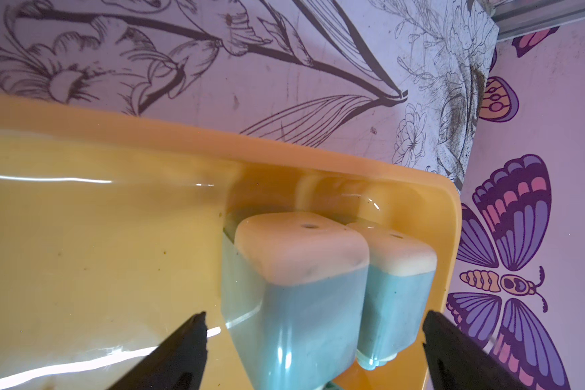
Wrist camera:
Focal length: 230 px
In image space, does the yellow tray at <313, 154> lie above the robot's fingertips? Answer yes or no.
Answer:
Yes
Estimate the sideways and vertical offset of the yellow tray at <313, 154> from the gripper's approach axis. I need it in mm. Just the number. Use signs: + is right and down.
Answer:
[-2, -62]
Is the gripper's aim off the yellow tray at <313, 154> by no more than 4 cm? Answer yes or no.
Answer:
No
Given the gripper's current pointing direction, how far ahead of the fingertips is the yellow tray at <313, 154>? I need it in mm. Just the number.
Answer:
26
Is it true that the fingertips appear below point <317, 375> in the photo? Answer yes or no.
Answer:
No
